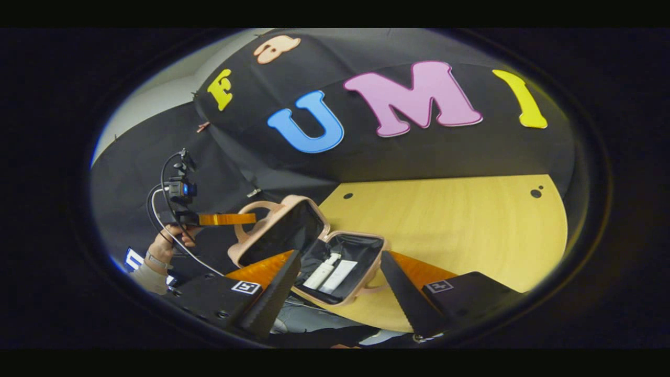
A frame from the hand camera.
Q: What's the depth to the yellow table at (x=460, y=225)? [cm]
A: 39.3
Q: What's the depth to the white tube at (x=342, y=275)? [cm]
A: 43.4
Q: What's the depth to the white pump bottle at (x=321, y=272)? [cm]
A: 44.6
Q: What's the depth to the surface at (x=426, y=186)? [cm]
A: 61.6
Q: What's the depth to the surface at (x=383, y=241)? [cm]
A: 45.0
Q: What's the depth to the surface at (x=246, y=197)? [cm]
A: 90.9
